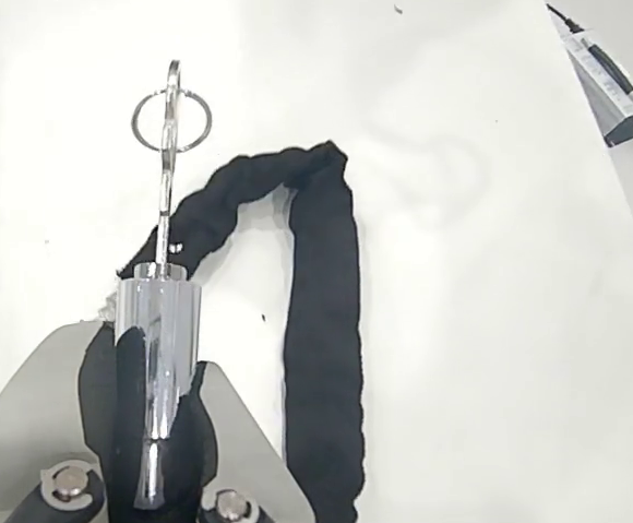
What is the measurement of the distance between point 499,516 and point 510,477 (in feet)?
0.065

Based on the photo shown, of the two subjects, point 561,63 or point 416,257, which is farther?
point 561,63

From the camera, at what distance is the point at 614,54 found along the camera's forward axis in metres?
1.677

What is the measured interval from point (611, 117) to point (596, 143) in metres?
1.162

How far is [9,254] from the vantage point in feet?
0.748

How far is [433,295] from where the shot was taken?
296 millimetres

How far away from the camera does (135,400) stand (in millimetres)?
99

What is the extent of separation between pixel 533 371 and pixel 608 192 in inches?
5.55

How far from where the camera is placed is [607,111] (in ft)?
4.722

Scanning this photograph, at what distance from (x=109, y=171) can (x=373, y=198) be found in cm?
14.3

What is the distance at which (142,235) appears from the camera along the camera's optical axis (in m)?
0.258

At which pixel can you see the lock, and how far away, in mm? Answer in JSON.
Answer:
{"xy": [164, 316], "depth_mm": 107}

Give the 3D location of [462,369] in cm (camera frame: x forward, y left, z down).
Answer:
(27.9, -7.0, 5.3)

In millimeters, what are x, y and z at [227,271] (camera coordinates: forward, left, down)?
(263, 43, 4)

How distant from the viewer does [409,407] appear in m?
0.258

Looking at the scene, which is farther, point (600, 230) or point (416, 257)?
point (600, 230)

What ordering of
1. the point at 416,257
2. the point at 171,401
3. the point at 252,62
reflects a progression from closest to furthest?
the point at 171,401, the point at 416,257, the point at 252,62

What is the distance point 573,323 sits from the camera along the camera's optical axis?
317 millimetres
